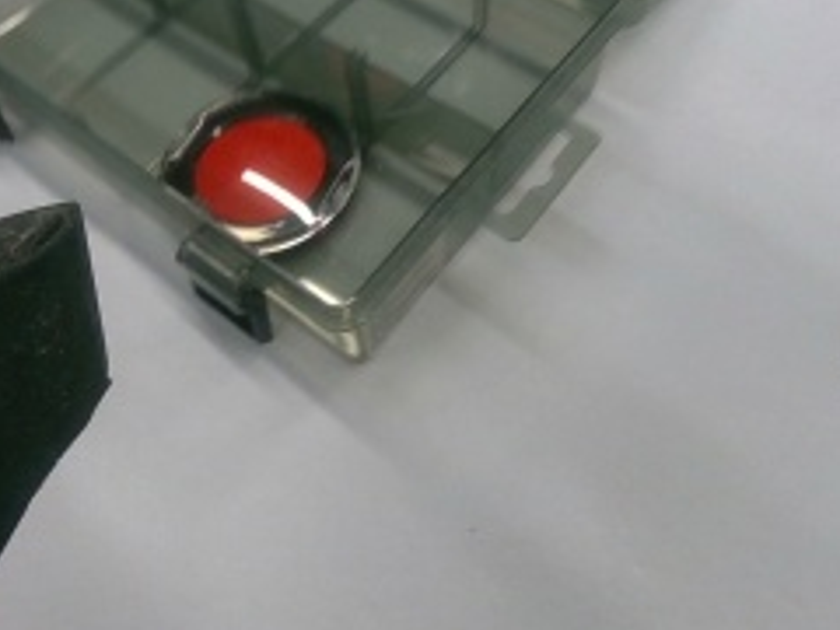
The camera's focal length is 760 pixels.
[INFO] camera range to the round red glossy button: 24 cm
